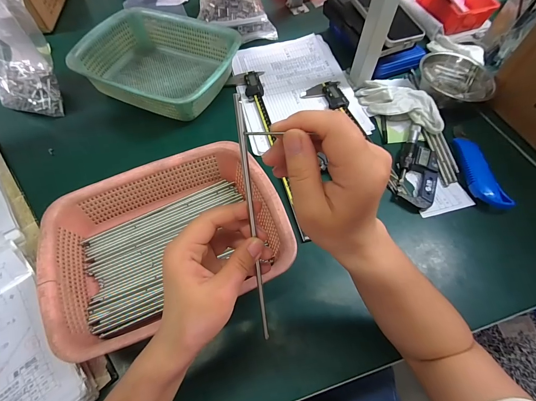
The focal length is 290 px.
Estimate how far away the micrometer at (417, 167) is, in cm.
44.8
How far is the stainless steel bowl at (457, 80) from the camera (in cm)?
49.4
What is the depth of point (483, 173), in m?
0.430
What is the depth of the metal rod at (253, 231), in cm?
23.4
